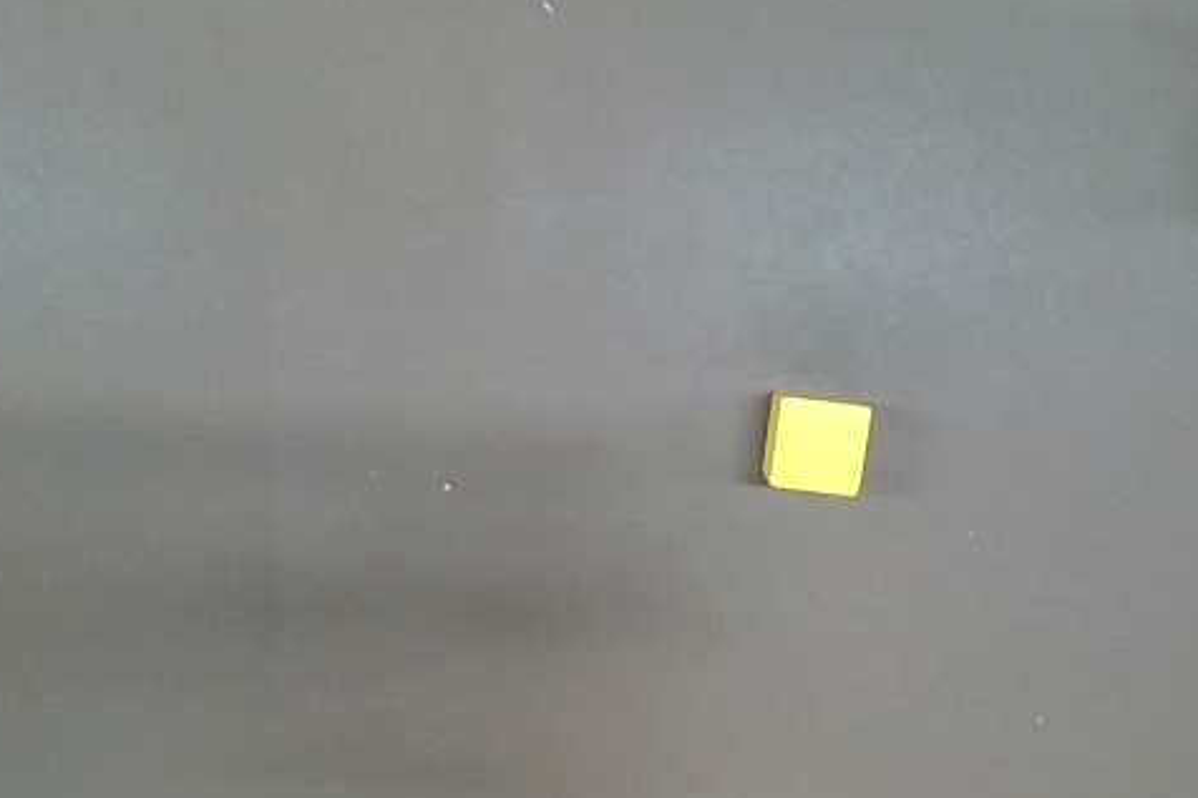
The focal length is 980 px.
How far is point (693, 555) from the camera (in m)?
0.59
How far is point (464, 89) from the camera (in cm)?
53.9
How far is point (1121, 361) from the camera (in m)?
0.56
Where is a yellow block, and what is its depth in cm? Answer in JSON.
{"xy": [816, 441], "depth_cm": 53.0}
